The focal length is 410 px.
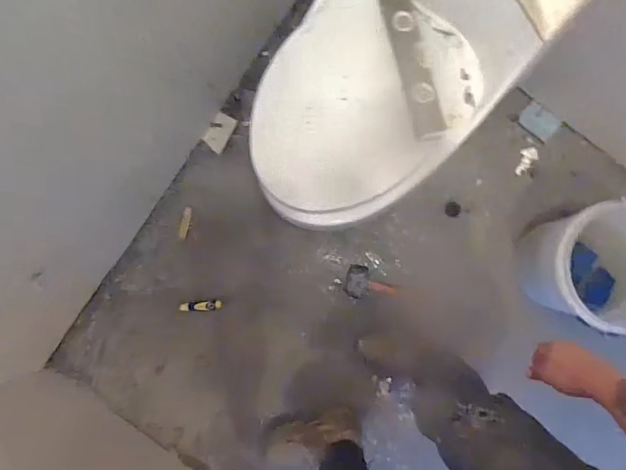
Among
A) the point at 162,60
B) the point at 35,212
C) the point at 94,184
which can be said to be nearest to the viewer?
the point at 35,212

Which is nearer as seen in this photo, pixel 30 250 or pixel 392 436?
pixel 30 250

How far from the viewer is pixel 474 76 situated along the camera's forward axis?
83.4 centimetres

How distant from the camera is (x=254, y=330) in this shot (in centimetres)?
134.6

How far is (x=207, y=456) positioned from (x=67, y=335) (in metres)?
0.57

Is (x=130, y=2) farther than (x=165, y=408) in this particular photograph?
No

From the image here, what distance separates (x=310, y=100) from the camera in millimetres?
774

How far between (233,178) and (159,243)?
1.014ft

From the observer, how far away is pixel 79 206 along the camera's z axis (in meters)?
1.04

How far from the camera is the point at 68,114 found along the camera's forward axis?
3.178 feet

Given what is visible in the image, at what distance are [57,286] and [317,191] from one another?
75.9 cm

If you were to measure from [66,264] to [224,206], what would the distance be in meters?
0.47

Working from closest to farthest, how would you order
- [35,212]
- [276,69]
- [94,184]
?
[276,69]
[35,212]
[94,184]

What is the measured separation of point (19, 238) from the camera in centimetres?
85.3

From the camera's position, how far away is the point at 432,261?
4.070 feet

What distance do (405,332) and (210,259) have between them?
0.66 metres

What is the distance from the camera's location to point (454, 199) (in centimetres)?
120.4

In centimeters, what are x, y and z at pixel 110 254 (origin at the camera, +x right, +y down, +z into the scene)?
(-60.7, 5.8, 121.8)

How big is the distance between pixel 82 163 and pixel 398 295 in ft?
3.10

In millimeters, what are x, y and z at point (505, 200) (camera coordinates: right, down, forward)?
(594, -105, 1250)

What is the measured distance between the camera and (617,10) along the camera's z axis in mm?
1162

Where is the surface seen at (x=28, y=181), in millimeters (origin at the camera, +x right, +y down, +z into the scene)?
(-597, -112, 851)

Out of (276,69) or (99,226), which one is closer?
(276,69)
